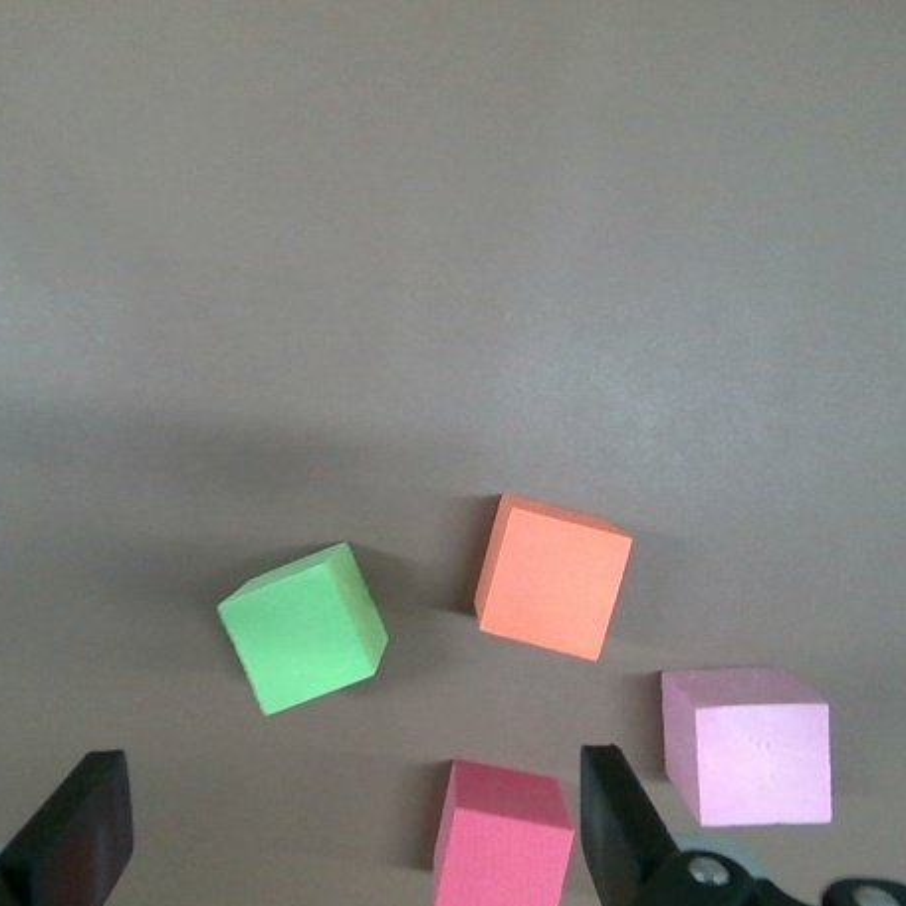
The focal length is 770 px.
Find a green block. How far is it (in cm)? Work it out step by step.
Pixel: (304, 623)
Opposite edges: (280, 569), (330, 690)
Size in pixels = sqrt((330 - 280)**2 + (690 - 569)**2) = 131 px
Real size ~ 6.3 cm
Depth = focal length * real size / size in pixels = 770 * 6.3 / 131 = 37.0 cm
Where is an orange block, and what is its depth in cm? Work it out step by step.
Pixel: (554, 566)
Opposite edges: (534, 643), (569, 510)
Size in pixels = sqrt((569 - 534)**2 + (643 - 510)**2) = 138 px
Real size ~ 6.6 cm
Depth = focal length * real size / size in pixels = 770 * 6.6 / 138 = 36.8 cm
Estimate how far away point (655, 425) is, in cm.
41.4
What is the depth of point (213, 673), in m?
0.436
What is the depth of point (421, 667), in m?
0.429
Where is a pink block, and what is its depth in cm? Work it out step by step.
Pixel: (744, 728)
Opposite edges: (665, 748), (830, 744)
Size in pixels = sqrt((830 - 665)**2 + (748 - 744)**2) = 165 px
Real size ~ 7.8 cm
Depth = focal length * real size / size in pixels = 770 * 7.8 / 165 = 36.4 cm
